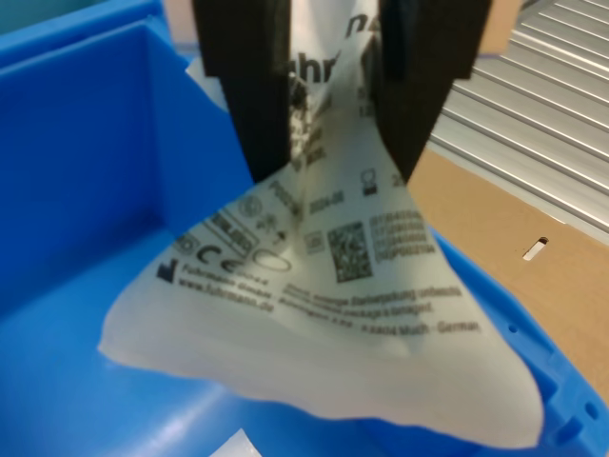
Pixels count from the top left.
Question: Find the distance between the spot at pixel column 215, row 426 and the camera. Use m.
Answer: 0.27m

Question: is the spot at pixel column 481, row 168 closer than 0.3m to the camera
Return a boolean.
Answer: False

